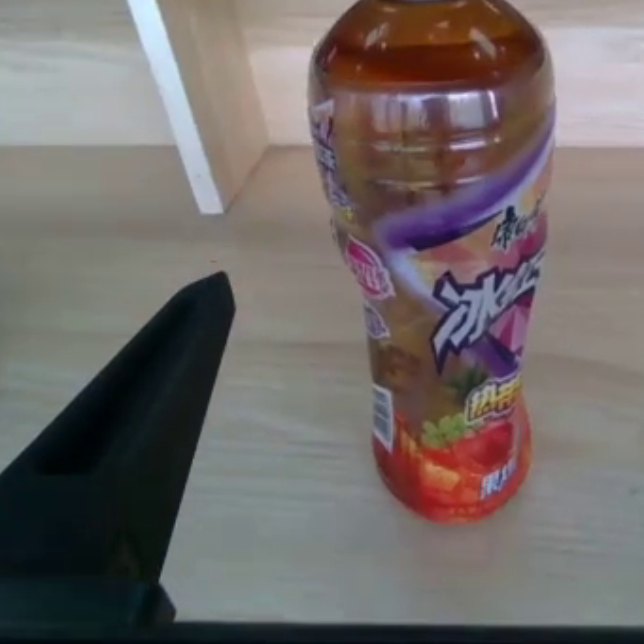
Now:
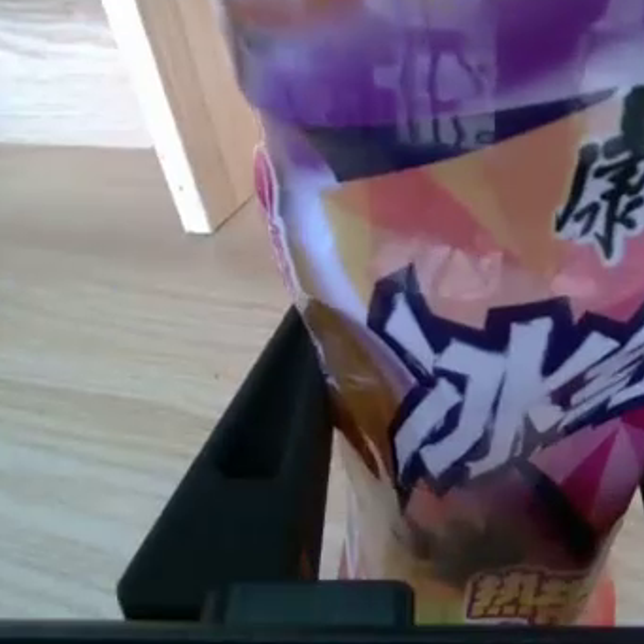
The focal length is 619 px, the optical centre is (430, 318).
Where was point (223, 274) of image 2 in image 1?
[249, 244]
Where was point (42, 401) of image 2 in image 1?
hidden
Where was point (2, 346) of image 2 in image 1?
[90, 311]
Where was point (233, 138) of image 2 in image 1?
[230, 137]
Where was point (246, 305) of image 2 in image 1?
[275, 264]
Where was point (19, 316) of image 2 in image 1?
[92, 289]
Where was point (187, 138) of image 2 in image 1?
[204, 141]
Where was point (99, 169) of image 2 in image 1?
[96, 165]
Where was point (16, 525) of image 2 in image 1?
hidden
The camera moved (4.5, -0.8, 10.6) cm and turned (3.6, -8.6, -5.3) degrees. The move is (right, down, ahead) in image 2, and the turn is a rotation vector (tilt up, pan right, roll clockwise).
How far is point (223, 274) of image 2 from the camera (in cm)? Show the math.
Same point in image 1: (249, 244)
Lens distortion: small
Without the rotation = (249, 244) rotated by (-3.6, 8.6, 5.3) degrees = (352, 273)
Parallax in x = 352 - 223 = 129 px
Pixels from centre = 352 - 430 = -78 px
Depth = (focal length * move right - pixels from centre * move ahead) / parallax = (619 * 4.5 - (-78) * 10.6) / 129 = (2785.5 - (-826.8)) / 129 = 3612.3 / 129 = 28.0 cm
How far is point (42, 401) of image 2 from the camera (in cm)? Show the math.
Same point in image 1: hidden, so can't triangulate
Estimated depth ≈ 22.8 cm
